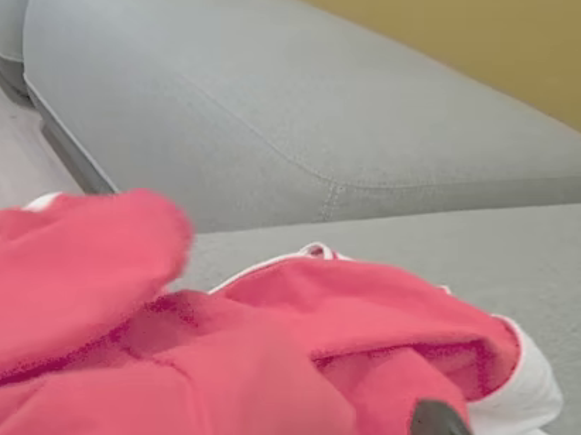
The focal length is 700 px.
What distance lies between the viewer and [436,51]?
56.33 inches

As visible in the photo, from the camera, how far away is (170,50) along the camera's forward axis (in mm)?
1076

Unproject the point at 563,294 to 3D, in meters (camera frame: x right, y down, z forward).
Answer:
(0.190, 0.055, 0.496)

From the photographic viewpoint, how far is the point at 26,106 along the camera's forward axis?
5.873ft

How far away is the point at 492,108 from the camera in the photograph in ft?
3.293

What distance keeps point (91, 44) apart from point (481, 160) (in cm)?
73.2

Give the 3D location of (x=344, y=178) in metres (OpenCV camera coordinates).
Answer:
(0.056, -0.038, 0.759)

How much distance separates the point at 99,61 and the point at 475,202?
0.698m

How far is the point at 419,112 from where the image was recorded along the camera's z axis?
36.46 inches

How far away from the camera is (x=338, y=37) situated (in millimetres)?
1218

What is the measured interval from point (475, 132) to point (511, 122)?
3.26 inches

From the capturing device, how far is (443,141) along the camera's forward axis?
850 millimetres

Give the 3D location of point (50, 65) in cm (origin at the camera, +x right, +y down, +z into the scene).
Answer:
(-48.5, -30.2, 145.4)

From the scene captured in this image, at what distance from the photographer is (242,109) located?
0.890m

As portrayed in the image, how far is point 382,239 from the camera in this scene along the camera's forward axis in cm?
54.1

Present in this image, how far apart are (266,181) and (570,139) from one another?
16.98 inches
